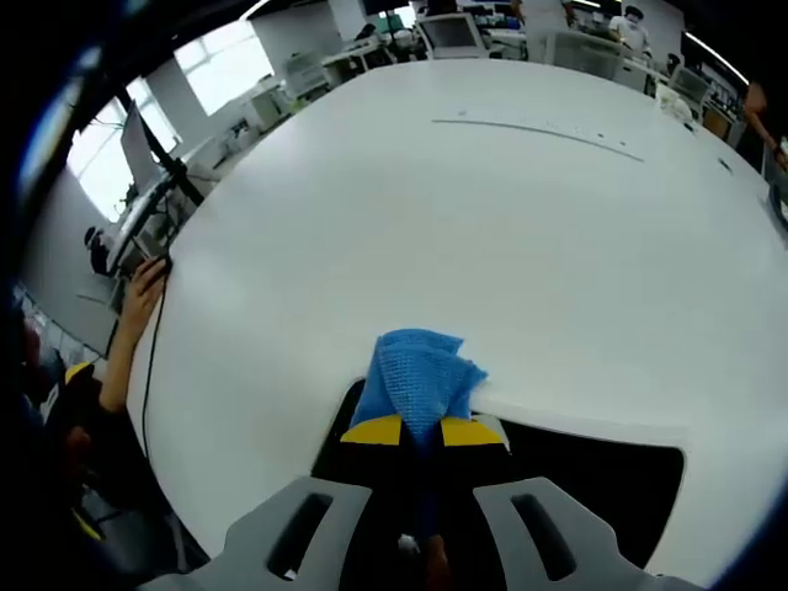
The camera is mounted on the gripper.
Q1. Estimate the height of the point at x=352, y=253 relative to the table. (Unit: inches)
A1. 0.0 inches.

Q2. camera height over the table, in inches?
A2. 5.7 inches.

